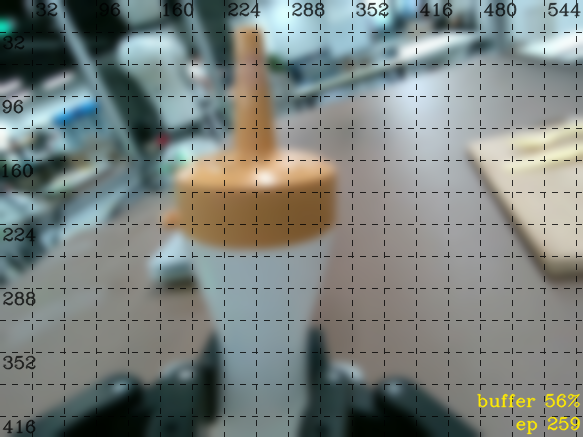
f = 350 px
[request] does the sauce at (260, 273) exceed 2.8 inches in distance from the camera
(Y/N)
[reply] Y
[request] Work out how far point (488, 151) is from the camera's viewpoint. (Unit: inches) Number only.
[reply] 19.5
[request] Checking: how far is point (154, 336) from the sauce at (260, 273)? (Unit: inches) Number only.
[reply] 13.5
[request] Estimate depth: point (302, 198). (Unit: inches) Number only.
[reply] 3.5
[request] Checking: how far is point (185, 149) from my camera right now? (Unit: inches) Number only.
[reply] 39.8
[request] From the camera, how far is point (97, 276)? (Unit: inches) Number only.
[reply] 23.3
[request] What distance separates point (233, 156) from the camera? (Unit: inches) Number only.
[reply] 3.9
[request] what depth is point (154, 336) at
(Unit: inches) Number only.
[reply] 15.1
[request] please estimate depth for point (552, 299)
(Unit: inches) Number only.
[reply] 10.2
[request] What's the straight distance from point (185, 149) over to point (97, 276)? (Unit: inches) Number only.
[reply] 20.3
